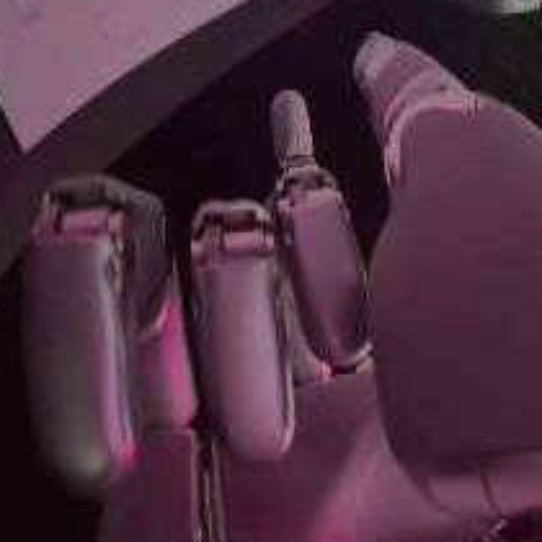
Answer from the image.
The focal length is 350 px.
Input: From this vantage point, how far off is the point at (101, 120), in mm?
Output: 238
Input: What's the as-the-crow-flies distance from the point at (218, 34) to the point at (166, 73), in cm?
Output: 5.3
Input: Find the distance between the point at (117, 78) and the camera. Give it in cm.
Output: 21.7
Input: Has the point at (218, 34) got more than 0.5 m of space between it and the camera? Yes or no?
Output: No.
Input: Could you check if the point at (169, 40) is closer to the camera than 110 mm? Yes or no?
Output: No.
